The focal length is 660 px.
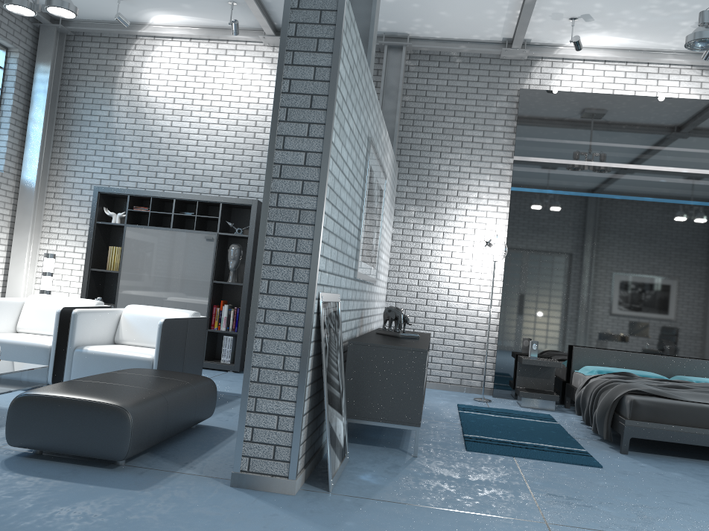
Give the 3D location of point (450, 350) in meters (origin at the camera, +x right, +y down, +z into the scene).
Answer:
(1.10, 0.97, 7.55)

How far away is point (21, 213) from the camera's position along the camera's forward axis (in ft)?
26.1

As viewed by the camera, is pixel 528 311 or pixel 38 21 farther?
pixel 38 21

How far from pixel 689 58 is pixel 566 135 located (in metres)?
1.54

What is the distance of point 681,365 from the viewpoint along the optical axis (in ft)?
22.8

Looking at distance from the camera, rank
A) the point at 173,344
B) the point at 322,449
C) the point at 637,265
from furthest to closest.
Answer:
the point at 637,265 → the point at 173,344 → the point at 322,449

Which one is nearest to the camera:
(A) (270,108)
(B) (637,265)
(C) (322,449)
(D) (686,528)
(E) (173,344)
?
(D) (686,528)

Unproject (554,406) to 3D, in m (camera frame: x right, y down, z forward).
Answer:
(2.05, 1.45, 6.77)

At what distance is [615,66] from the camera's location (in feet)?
24.6

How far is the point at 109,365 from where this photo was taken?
4.99 metres

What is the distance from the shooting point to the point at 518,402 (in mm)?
7023

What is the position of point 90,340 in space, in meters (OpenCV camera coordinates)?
(-2.10, 0.60, 5.27)

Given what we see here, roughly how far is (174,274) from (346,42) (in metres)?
4.58

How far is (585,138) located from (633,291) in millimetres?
1768

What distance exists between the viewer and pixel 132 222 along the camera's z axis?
301 inches

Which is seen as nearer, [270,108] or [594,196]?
[594,196]

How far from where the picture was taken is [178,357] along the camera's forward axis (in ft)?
17.2

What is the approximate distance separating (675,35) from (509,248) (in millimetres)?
2794

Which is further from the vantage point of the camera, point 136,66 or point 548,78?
point 136,66

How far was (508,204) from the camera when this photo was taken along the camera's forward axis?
24.8ft

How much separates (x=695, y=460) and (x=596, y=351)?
220 centimetres

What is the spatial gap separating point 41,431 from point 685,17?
6573 millimetres

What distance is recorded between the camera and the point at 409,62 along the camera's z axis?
7.80m
